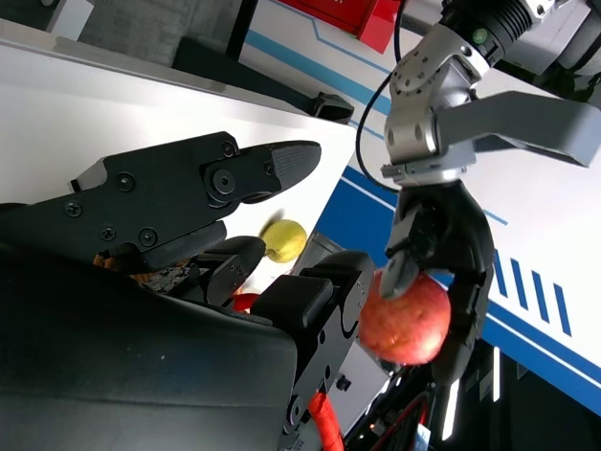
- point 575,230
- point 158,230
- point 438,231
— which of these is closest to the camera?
point 158,230

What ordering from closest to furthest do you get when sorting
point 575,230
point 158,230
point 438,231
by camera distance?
point 158,230
point 438,231
point 575,230

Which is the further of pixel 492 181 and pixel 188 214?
pixel 492 181

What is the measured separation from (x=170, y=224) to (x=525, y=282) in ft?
2.710

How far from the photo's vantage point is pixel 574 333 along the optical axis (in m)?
0.738

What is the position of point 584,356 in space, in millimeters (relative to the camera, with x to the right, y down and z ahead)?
(569, 263, 745)

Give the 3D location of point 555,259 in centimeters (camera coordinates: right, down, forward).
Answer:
(47.8, 6.4, 69.8)

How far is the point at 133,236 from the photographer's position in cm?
7.3

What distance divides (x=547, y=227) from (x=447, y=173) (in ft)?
1.660

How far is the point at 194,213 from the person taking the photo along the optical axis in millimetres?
81

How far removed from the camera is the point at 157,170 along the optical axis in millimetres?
75

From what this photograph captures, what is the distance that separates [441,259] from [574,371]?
678 mm

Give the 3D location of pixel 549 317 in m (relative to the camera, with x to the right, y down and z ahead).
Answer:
(0.501, 0.185, 0.749)

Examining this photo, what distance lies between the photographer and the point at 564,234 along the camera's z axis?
2.202 feet

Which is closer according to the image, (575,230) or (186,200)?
(186,200)

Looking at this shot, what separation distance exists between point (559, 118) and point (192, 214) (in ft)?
0.771

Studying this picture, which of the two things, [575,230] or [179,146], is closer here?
[179,146]

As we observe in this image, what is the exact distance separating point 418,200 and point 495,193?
1.513 feet

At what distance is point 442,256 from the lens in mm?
328

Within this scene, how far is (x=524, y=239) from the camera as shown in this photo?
71.0cm

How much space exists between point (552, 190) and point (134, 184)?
2.460 feet

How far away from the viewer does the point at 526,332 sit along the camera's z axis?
0.785 m

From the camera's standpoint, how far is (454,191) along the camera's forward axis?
1.034ft
